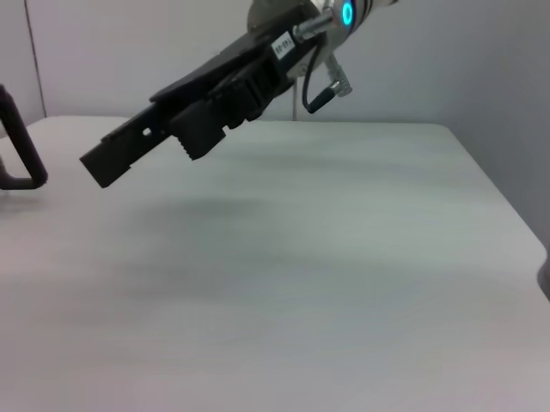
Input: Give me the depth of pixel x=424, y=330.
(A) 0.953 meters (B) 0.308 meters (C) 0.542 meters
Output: (B)
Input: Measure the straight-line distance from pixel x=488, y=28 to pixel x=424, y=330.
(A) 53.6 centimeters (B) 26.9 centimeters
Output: (A)
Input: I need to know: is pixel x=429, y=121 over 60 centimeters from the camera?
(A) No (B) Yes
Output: (B)
